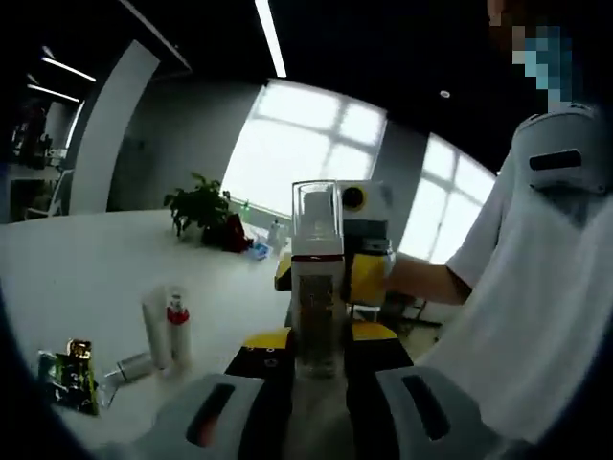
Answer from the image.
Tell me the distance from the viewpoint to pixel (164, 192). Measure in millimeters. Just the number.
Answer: 2331
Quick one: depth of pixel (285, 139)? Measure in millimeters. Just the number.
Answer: 2389
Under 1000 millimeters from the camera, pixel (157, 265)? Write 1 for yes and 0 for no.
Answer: 1
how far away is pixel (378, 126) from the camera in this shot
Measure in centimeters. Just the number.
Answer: 234.6
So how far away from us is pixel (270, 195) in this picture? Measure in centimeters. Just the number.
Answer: 248.2
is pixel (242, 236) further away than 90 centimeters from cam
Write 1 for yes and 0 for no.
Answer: 1
